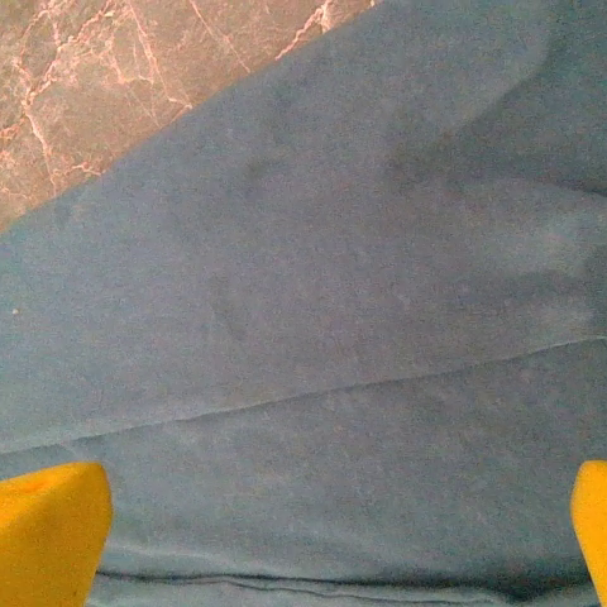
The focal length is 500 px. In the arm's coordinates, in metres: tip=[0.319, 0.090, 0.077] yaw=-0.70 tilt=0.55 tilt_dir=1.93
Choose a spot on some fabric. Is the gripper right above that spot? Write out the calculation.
Fabric: at (343, 325)
Going straight down, the gripper lands at: (436, 386)
Gap right in the picture ≈ -0.031 m
Gap up in the picture ≈ 0.015 m
Picture right, in the arm's axes = (cos(yaw), sin(yaw)) = (cos(-0.70), sin(-0.70)) = (0.765, -0.644)
Picture up, in the arm's axes = (-sin(yaw), cos(yaw)) = (0.644, 0.765)
Move = gap right × picture right + gap up × picture up = -0.031 × (0.765, -0.644) + 0.015 × (0.644, 0.765) = (-0.014, 0.031) m
New position = tip + move = (0.319, 0.090) + (-0.014, 0.031) = (0.305, 0.121) m
Distance to move = √((-0.014)² + 0.031²) = 0.034 m
Lined up (within 0.02 m)? 0.034 ≥ 0.02, so no
